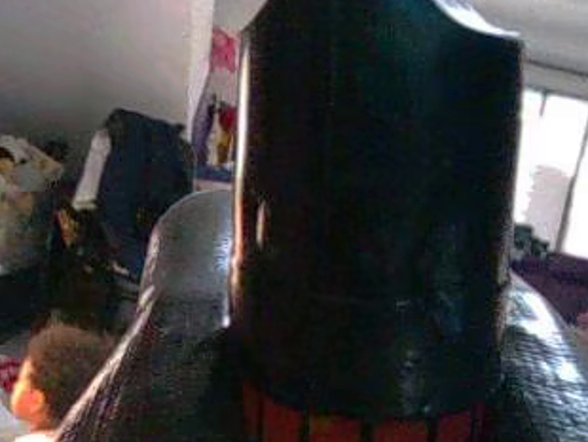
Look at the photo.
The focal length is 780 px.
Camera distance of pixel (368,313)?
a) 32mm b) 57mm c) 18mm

b

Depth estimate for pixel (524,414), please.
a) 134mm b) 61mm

b

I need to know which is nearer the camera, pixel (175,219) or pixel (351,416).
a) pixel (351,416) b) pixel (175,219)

a

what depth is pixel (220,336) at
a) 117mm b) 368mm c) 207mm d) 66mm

d

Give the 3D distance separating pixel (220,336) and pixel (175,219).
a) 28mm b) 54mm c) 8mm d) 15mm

a

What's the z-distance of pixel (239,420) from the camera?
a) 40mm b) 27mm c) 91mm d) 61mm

d

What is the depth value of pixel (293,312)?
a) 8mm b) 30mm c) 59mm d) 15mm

c

